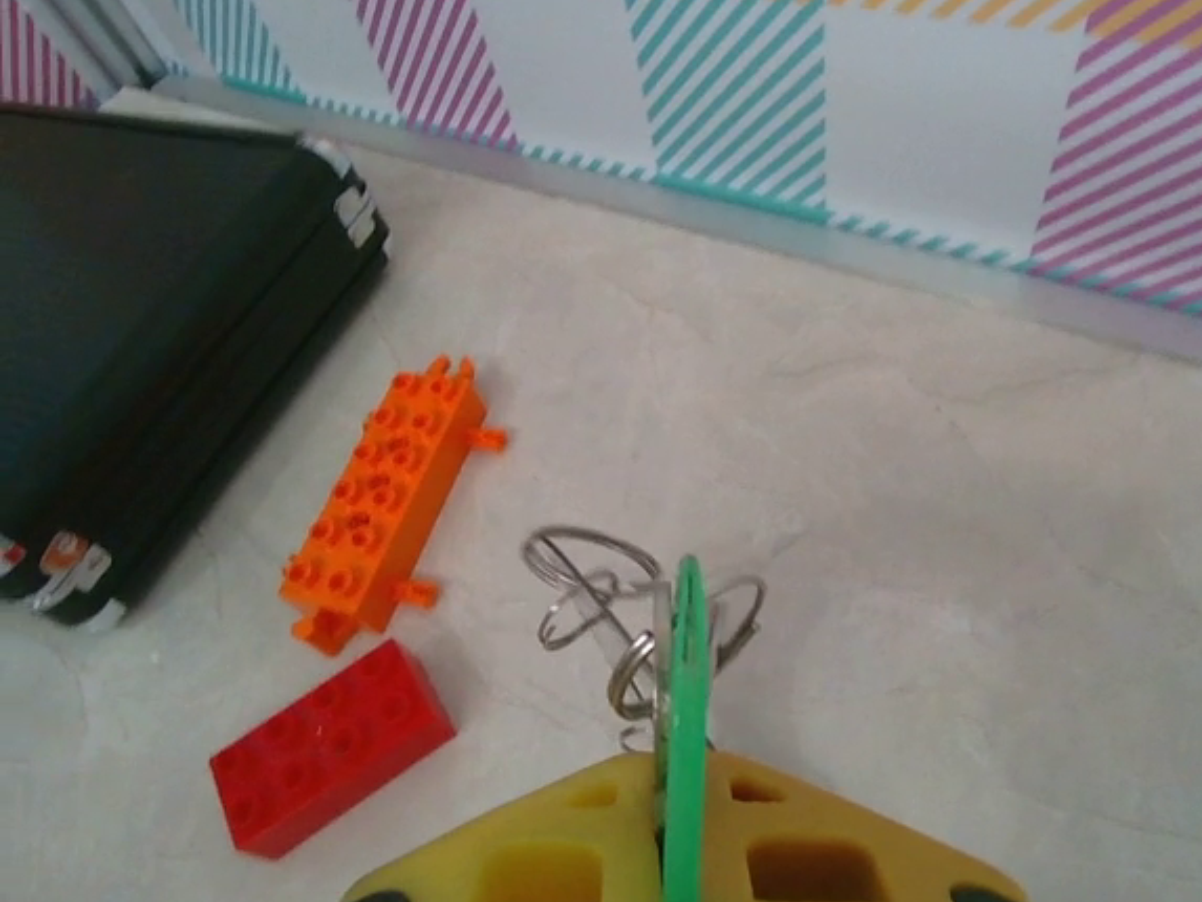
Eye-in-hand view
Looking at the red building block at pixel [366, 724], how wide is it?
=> 0.035m
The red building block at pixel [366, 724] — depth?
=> 0.237m
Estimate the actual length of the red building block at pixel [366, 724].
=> 0.066m
